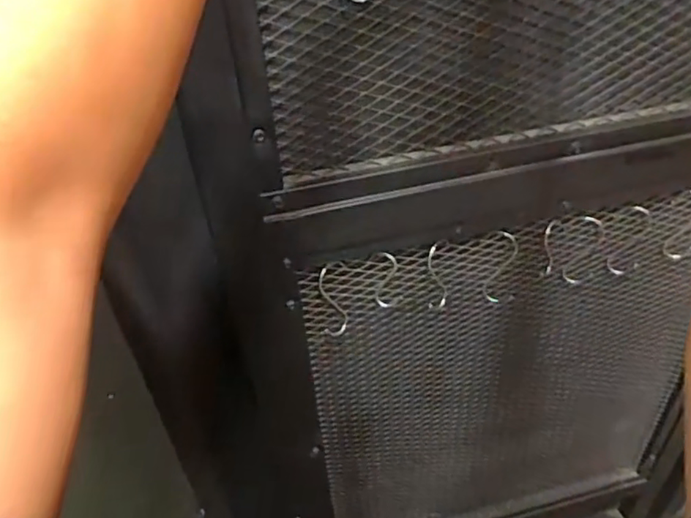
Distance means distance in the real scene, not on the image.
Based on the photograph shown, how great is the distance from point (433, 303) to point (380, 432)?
0.314 metres

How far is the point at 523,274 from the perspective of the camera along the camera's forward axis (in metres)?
0.868

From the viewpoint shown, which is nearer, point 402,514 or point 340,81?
point 340,81

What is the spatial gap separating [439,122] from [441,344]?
1.305ft

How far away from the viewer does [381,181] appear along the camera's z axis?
27.33 inches

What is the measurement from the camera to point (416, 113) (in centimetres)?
65.8

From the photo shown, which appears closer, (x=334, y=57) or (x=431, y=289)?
(x=334, y=57)

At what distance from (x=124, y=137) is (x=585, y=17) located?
583 mm

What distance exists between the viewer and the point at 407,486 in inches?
46.25

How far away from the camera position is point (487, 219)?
2.543ft

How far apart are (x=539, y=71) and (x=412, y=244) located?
0.256 m

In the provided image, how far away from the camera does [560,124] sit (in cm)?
71.7

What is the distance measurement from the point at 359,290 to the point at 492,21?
368 millimetres

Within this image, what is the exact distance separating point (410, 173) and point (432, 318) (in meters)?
0.276

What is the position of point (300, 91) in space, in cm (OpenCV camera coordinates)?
(-4.7, -17.7, 61.3)

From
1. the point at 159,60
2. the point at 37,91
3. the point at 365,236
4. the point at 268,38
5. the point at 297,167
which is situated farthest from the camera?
the point at 365,236

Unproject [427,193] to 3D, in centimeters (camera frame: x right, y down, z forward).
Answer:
(10.0, -8.0, 71.4)

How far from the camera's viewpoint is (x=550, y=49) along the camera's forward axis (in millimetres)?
655

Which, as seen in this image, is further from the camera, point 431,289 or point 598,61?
point 431,289

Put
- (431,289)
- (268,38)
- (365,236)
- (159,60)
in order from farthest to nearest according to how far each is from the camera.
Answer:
(431,289)
(365,236)
(268,38)
(159,60)

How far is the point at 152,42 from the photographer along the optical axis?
0.228 m

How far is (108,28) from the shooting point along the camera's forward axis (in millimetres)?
210

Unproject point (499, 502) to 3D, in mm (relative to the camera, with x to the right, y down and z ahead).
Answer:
(344, 543, 1300)
